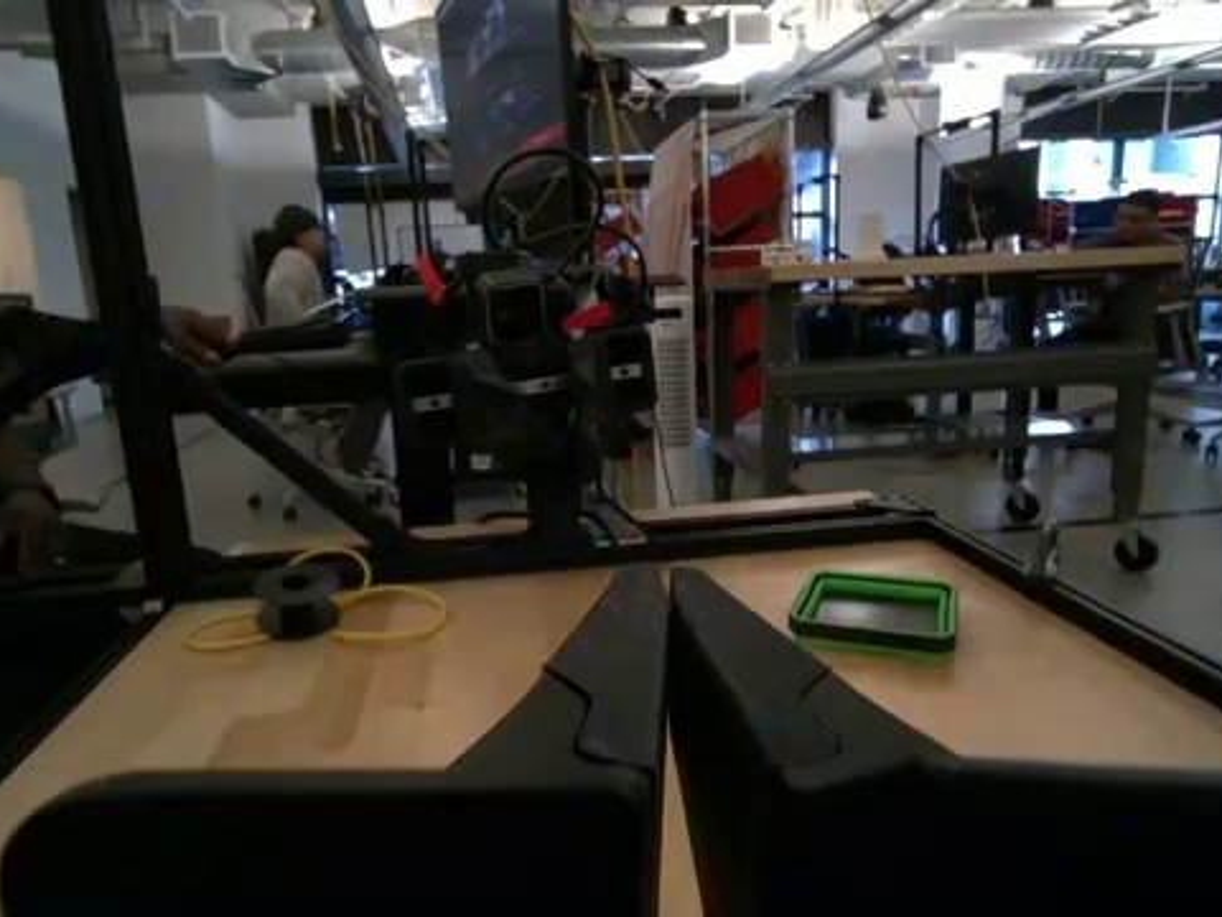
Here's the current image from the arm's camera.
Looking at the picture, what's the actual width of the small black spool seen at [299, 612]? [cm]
I'd say 5.4 centimetres.
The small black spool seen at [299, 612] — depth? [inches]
About 25.8 inches from the camera.
